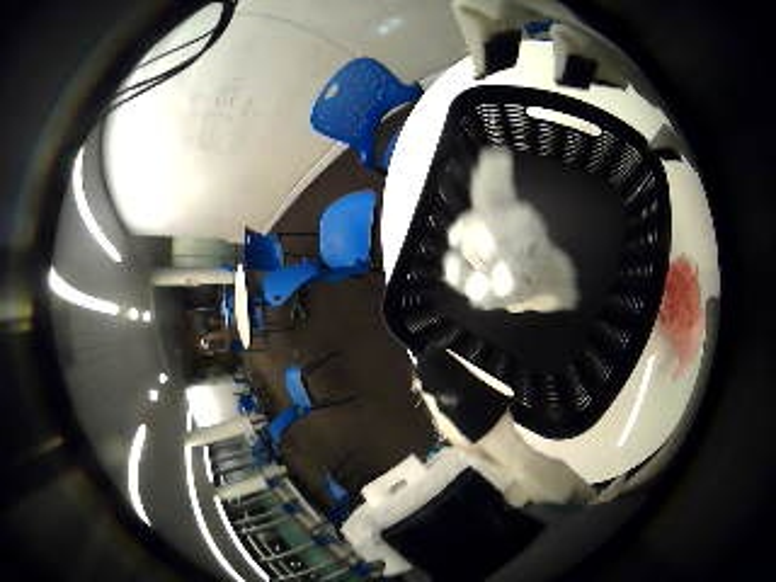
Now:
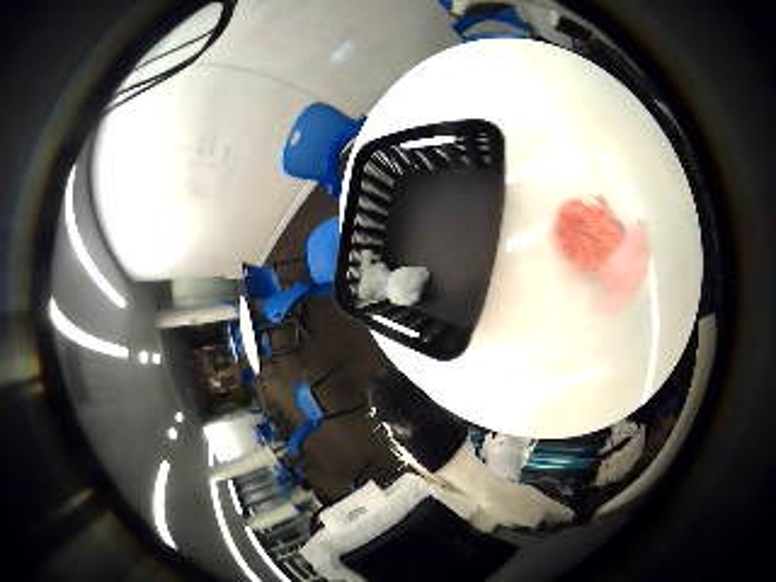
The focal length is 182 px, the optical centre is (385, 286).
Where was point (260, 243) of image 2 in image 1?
[271, 209]
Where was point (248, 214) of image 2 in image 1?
[260, 178]
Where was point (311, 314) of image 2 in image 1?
[312, 295]
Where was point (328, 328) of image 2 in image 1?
[329, 312]
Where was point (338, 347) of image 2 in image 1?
[336, 334]
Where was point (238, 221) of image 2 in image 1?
[249, 184]
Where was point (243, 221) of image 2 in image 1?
[254, 185]
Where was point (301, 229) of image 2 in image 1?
[315, 201]
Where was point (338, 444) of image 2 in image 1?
[319, 430]
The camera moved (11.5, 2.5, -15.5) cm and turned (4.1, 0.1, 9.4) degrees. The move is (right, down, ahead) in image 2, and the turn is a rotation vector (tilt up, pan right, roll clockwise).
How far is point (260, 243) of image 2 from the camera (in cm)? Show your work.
Match in image 1: (271, 209)
Lens distortion: too large to triangulate
Depth ≈ 281.8 cm
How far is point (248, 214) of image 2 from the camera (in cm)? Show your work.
Match in image 1: (260, 178)
Lens distortion: too large to triangulate
Depth ≈ 206.1 cm
